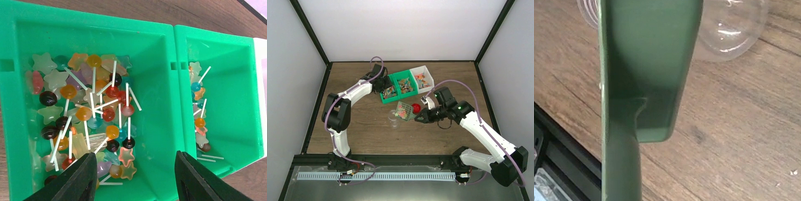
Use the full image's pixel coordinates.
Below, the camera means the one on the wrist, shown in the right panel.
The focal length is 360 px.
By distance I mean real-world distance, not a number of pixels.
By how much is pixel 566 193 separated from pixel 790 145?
264 millimetres

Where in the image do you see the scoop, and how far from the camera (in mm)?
(647, 8), 80 mm

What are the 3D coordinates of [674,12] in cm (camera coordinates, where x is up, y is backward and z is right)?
(1.9, -8.2, 0.1)

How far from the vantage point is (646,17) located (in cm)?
8.1

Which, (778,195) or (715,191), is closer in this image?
(778,195)

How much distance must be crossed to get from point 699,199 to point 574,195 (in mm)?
167

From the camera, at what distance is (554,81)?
0.428m

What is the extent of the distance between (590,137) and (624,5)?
12.85 inches

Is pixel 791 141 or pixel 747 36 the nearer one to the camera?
pixel 791 141

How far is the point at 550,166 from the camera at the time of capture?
0.434 m

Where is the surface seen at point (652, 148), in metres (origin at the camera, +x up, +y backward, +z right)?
(-0.045, -0.339, -0.014)

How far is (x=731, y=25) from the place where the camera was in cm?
29.5

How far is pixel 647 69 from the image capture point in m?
0.094

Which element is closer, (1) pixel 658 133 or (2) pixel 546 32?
(1) pixel 658 133

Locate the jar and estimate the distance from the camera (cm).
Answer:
(732, 20), 29.4 cm

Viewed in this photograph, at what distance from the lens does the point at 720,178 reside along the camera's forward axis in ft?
0.978

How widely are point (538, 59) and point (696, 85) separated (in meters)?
0.237

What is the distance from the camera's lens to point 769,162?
0.902ft

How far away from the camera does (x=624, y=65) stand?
0.298ft
